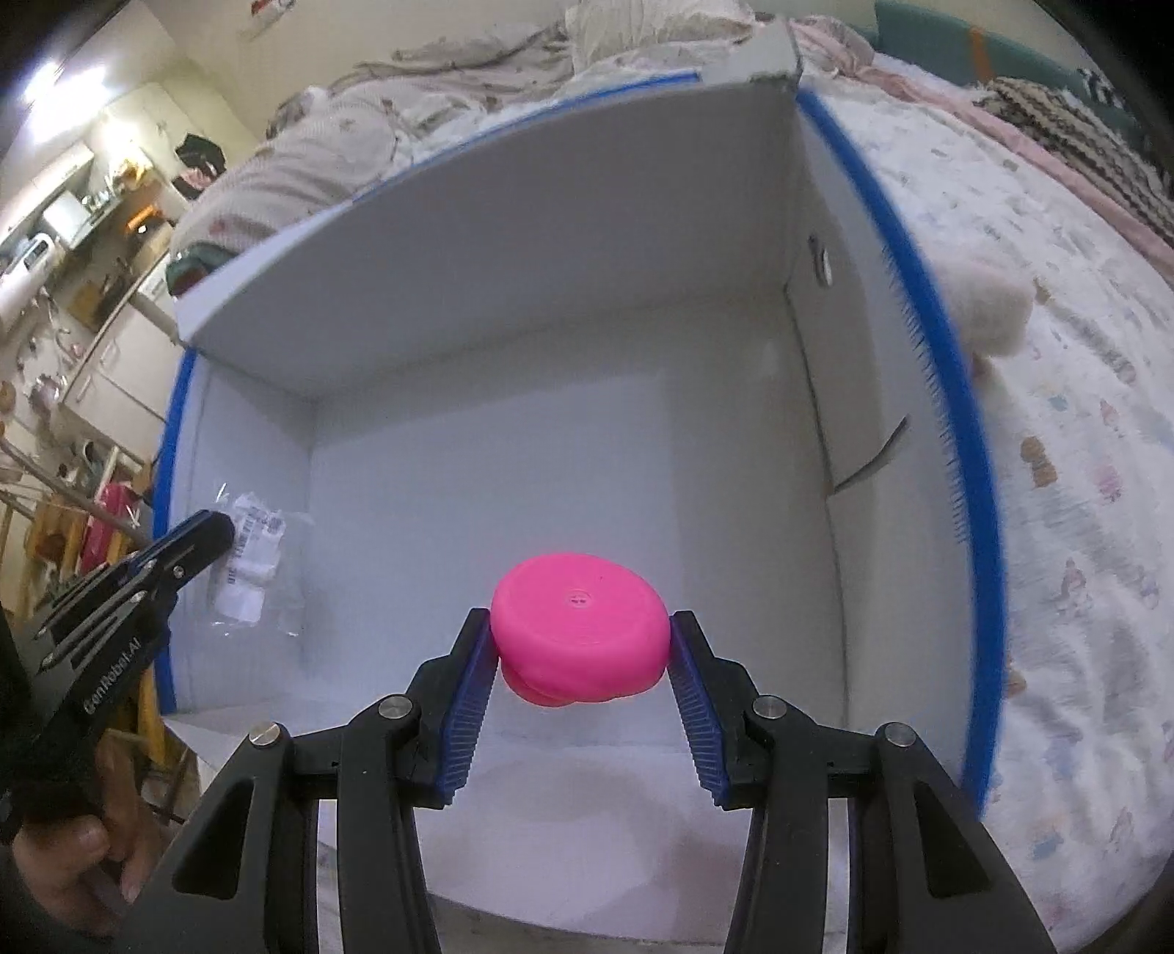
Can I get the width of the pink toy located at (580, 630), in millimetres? Just about 42 millimetres.
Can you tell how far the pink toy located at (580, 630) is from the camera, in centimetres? Approximately 10 centimetres.
